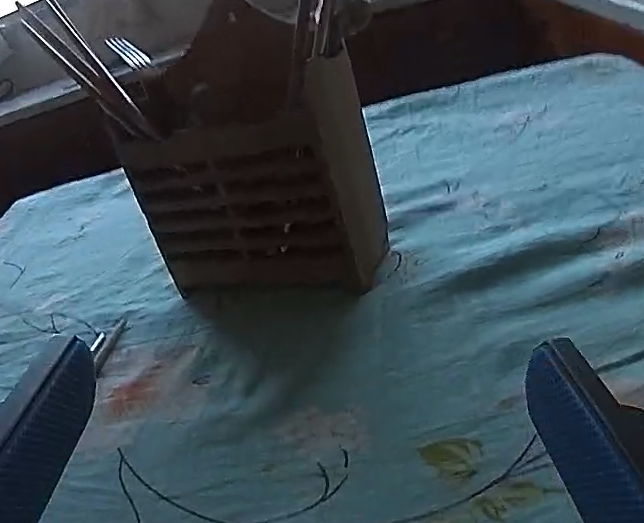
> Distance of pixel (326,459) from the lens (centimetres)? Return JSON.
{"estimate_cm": 25.5}
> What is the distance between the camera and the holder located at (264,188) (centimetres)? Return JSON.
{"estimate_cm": 35.0}
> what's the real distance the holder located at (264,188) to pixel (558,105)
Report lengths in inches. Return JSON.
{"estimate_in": 12.9}
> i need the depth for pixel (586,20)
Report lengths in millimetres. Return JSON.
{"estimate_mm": 781}
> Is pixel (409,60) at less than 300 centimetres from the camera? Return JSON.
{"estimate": true}
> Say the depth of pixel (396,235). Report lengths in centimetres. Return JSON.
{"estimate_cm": 41.3}
